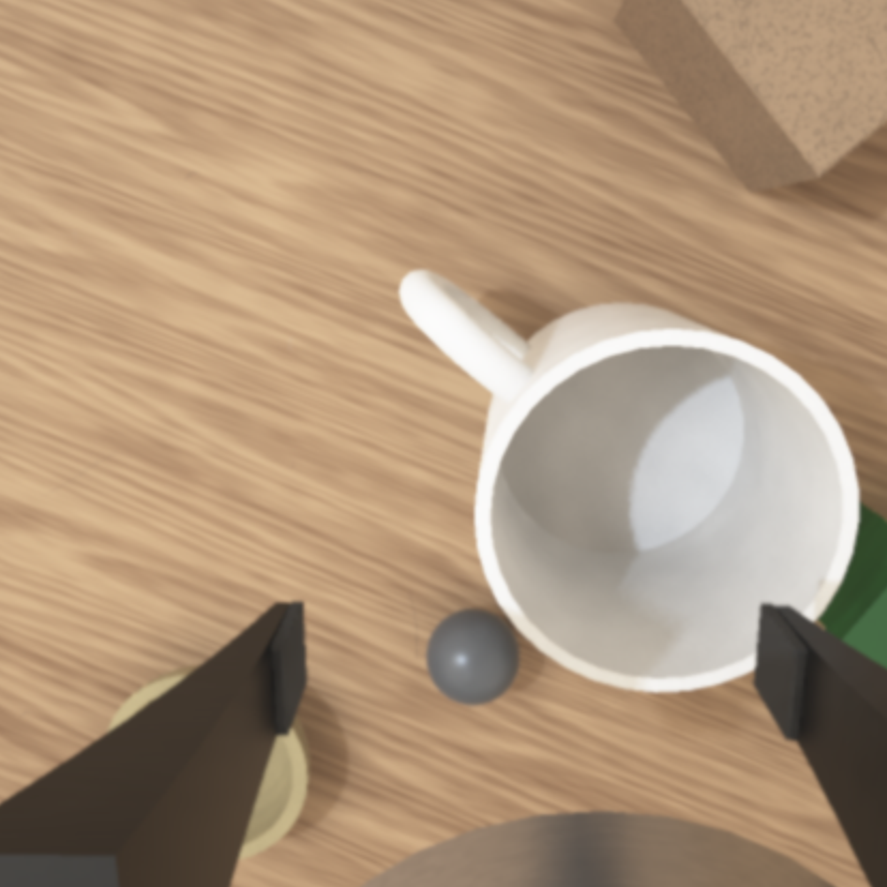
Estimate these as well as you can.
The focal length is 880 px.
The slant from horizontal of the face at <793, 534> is 90°.
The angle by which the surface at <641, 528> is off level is 0°.
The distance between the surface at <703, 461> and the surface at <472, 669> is 9 centimetres.
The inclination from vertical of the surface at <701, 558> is 0°.
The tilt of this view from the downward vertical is 13°.
